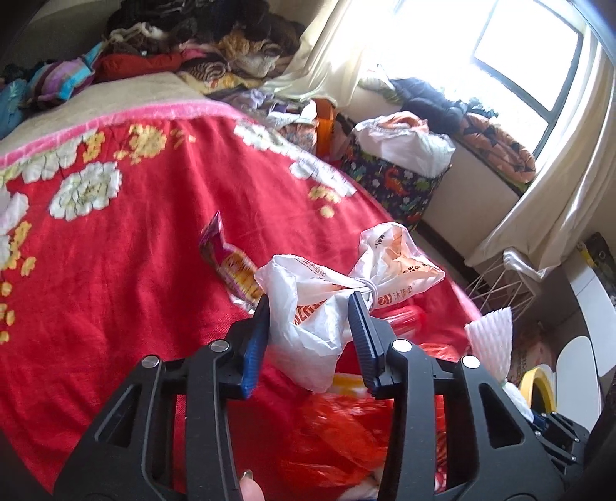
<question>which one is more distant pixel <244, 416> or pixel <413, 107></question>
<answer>pixel <413, 107></answer>
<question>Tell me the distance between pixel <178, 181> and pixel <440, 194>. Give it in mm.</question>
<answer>1413</answer>
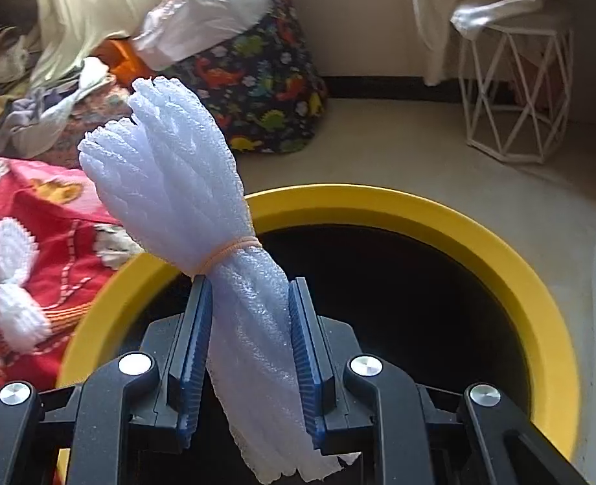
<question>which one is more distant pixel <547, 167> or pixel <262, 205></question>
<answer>pixel <547, 167></answer>
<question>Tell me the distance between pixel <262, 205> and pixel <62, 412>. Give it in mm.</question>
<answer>216</answer>
